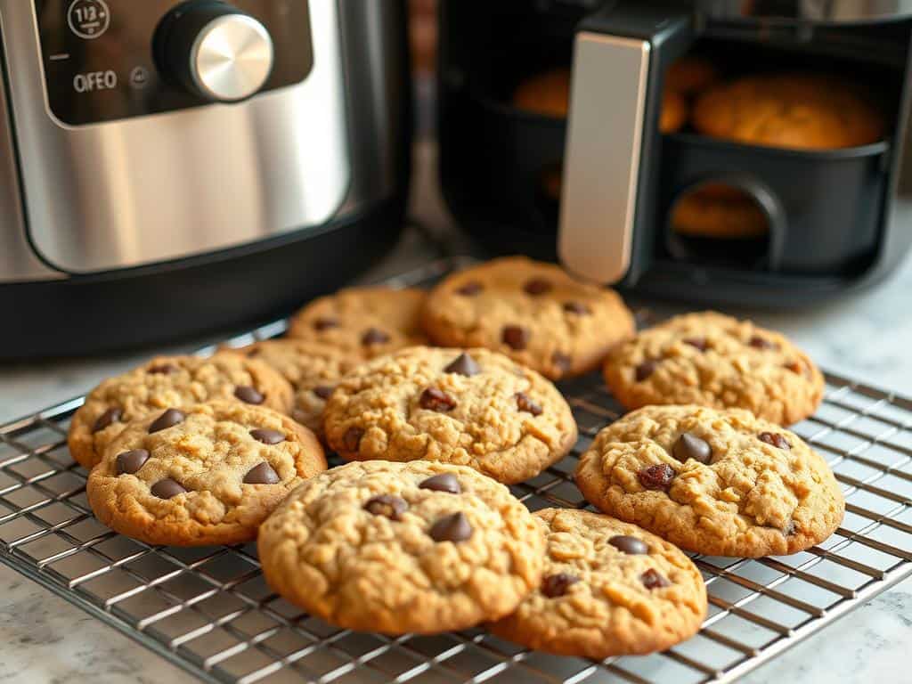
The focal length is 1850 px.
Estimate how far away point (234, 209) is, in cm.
62.9
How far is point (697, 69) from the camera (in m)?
0.712
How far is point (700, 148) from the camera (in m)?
0.652
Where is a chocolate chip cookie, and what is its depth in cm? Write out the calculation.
Location: (403, 548)
Edge pixels: (258, 545), (542, 551)
Size in pixels = √((542 − 258)² + (551 − 545)²) = 284 px
Real size ≈ 7.6 cm
Depth = focal length × real size / size in pixels = 1850 × 7.6 / 284 = 49.5 cm
